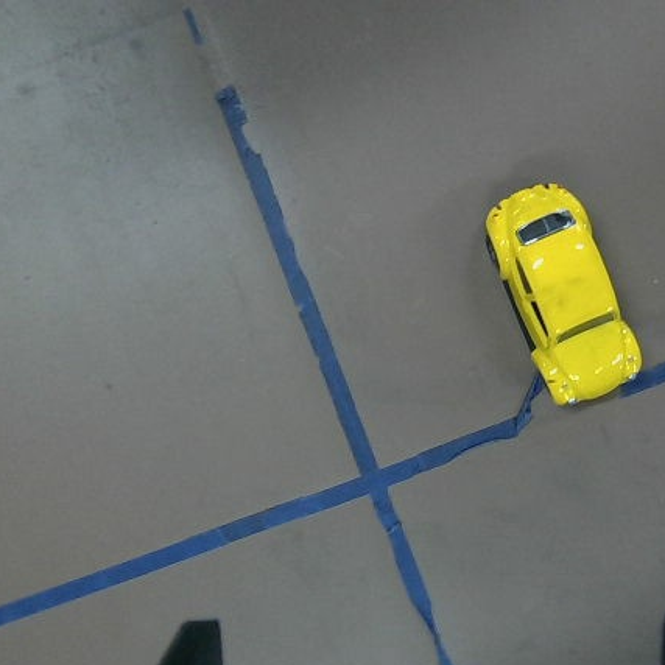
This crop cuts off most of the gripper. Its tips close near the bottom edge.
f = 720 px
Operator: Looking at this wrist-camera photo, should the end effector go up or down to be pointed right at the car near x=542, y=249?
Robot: In this camera frame, the fingers aim at the car near x=542, y=249 once they move up.
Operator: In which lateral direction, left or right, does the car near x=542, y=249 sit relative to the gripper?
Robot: Relative to the gripper, the car near x=542, y=249 is on the right.
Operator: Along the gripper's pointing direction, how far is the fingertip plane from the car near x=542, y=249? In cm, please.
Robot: Measured along the approach axis, the fingertips are short of the car near x=542, y=249 by 17.8cm.
